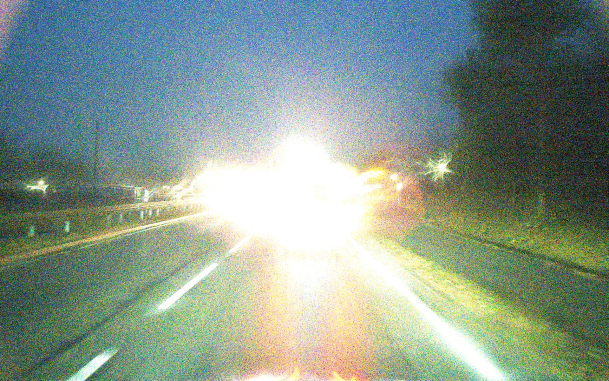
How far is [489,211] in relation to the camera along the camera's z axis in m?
23.3

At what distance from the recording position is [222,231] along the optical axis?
18.7 m

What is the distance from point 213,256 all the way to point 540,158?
11286mm

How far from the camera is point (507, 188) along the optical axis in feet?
69.8

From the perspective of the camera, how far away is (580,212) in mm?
15154

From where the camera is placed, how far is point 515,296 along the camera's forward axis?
6.96m

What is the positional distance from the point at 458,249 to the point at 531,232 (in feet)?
13.8

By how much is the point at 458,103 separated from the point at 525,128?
1162 centimetres

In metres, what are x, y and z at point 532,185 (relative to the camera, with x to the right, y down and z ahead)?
(7.44, -0.06, 17.11)

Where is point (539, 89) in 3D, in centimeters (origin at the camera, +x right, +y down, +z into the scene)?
(782, -318, 1738)

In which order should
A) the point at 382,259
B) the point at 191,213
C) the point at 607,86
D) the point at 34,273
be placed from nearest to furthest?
1. the point at 34,273
2. the point at 382,259
3. the point at 607,86
4. the point at 191,213

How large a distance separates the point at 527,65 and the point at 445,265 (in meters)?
10.6

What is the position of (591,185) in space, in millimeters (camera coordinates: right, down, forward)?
(8624, -60, 15664)

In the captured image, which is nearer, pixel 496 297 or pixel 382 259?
pixel 496 297

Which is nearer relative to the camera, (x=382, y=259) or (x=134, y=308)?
(x=134, y=308)

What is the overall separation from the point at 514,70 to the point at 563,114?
2498 millimetres

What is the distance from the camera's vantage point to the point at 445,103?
30.2 metres

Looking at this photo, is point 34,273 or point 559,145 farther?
point 559,145

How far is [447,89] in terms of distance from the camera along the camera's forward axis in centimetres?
2788

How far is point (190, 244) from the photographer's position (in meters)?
13.8

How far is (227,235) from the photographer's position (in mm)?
17003

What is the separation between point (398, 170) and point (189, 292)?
62860 mm

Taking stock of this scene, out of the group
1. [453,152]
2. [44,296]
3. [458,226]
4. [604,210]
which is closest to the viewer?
[44,296]
